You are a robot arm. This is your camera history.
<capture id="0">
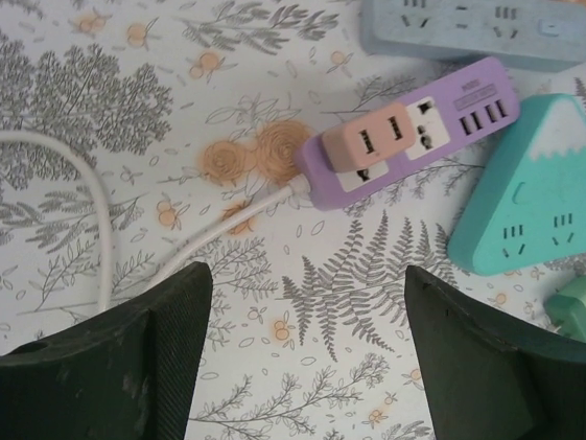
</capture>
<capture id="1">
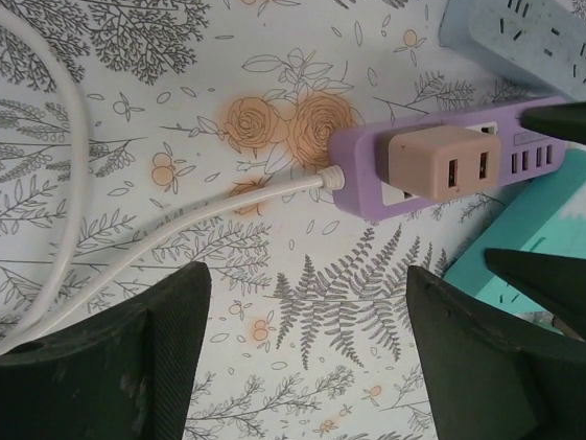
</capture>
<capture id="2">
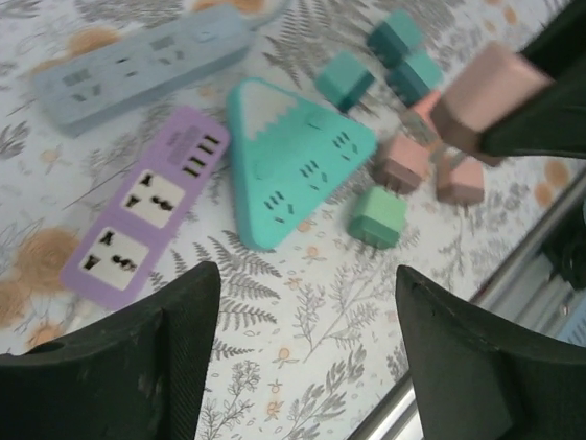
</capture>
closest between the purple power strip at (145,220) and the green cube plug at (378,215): the purple power strip
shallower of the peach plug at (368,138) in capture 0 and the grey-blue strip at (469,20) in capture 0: the peach plug
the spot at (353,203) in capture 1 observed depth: 22.4 cm
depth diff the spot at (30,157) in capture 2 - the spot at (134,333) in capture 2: 22.1 cm
